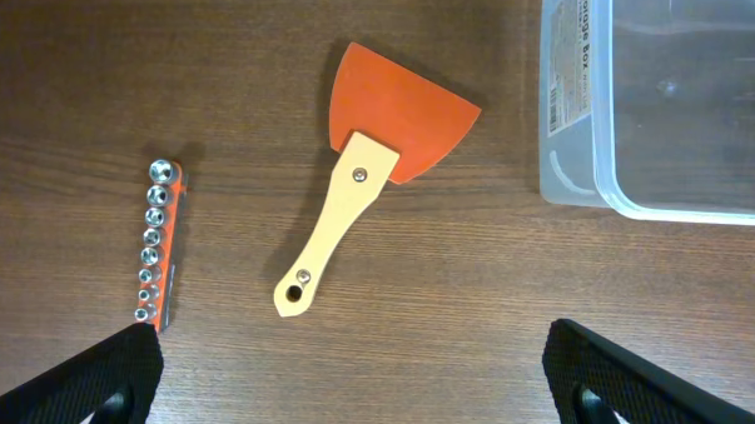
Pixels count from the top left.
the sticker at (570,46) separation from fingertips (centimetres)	20.7
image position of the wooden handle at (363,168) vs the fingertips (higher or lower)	higher
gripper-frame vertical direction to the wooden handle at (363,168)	down
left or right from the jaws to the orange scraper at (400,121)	right
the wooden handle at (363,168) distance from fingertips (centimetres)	17.9
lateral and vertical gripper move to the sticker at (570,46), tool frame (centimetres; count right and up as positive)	[11.7, 5.0]
